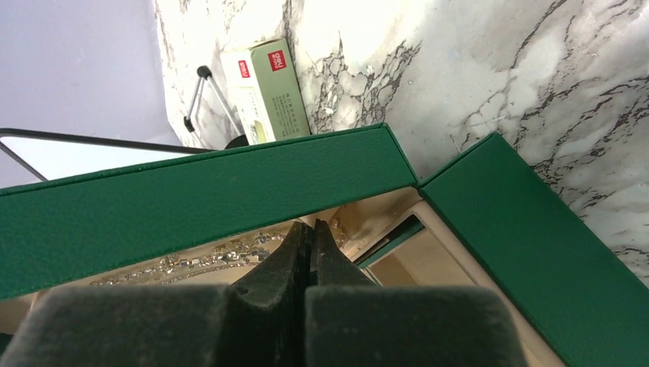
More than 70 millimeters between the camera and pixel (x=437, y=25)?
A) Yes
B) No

A

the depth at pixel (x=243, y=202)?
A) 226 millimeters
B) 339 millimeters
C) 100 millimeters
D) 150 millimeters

C

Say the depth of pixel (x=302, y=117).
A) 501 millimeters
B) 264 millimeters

B

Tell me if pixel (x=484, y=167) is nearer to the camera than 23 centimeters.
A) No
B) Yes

B

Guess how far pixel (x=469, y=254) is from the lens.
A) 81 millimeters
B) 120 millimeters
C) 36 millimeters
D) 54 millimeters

B

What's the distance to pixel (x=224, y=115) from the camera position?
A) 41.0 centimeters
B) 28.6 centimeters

A

